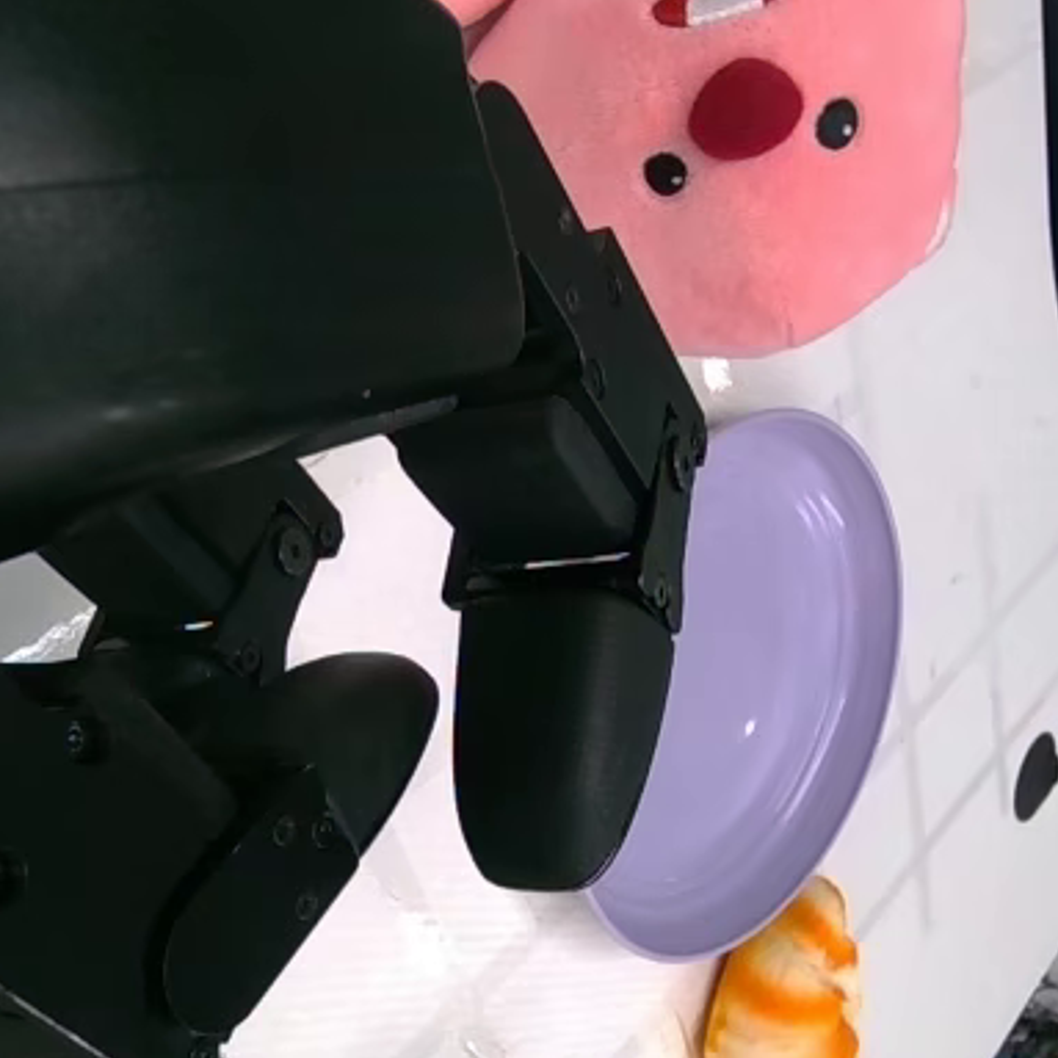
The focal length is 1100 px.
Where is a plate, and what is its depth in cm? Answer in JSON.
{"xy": [791, 686], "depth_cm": 45.5}
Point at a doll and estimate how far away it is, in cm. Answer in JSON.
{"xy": [749, 145], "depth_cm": 23.8}
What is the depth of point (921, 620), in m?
0.534
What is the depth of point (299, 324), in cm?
6.9
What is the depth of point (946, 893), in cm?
63.8
